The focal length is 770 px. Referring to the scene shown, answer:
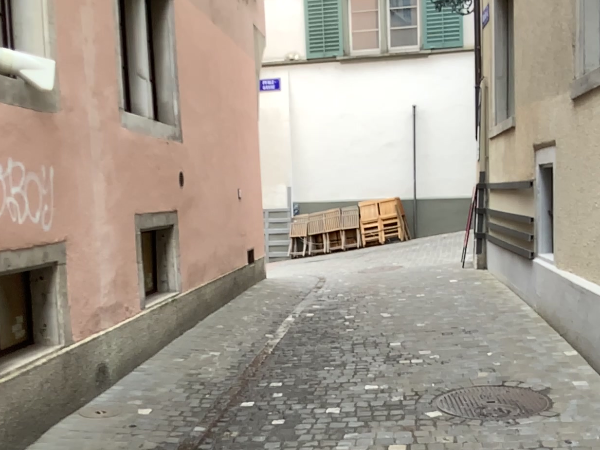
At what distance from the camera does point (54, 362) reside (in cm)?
459

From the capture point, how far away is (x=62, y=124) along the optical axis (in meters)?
5.00

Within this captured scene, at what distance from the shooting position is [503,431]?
4158 millimetres

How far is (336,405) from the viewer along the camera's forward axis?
4.89 metres

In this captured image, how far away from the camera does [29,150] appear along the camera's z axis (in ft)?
14.7

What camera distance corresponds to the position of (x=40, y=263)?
4485mm

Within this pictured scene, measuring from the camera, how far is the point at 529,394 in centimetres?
474

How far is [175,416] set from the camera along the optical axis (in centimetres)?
485

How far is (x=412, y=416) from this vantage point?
4.54m
